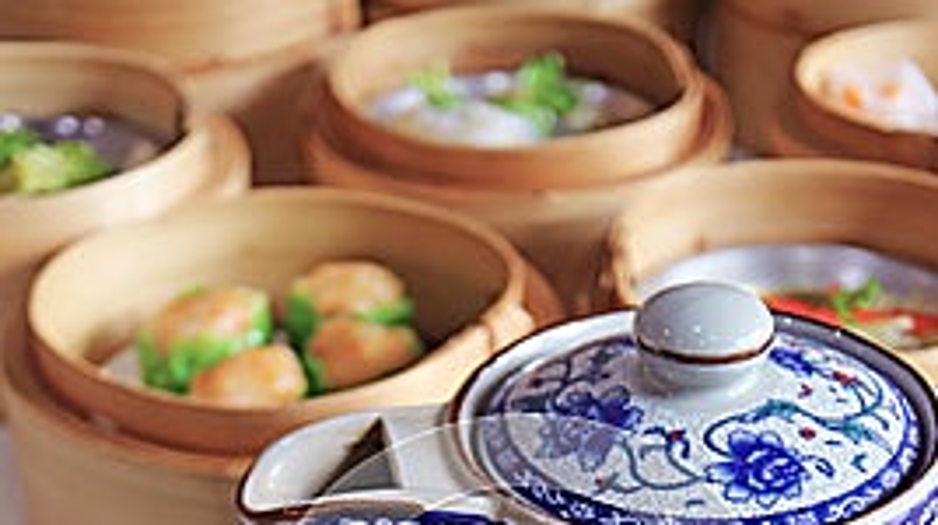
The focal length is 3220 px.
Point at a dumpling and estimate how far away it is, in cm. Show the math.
Position in the image: (201, 334)
Opposite edges: (141, 362), (267, 299)
Apparent size = √((267 - 141)² + (362 - 299)²) = 141 px
Physical size ≈ 3.2 cm
Depth = focal length × physical size / apparent size = 3220 × 3.2 / 141 = 73.1 cm
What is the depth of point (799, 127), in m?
0.81
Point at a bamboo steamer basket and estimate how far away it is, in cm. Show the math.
Position in the image: (267, 257)
Opposite edges: (29, 334), (540, 278)
Apparent size = √((540 - 29)² + (334 - 278)²) = 514 px
Physical size ≈ 12.0 cm
Depth = focal length × physical size / apparent size = 3220 × 12.0 / 514 = 75.2 cm
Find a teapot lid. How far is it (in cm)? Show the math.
Position in the image: (701, 421)
Opposite edges: (460, 421), (936, 421)
Apparent size = 936 - 460 = 476 px
Physical size ≈ 8.0 cm
Depth = focal length × physical size / apparent size = 3220 × 8.0 / 476 = 54.1 cm
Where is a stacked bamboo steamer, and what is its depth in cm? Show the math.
Position in the image: (519, 176)
Opposite edges: (306, 113), (729, 138)
Apparent size = √((729 - 306)² + (138 - 113)²) = 424 px
Physical size ≈ 10.6 cm
Depth = focal length × physical size / apparent size = 3220 × 10.6 / 424 = 80.5 cm
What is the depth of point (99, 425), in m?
0.69
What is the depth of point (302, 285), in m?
0.75
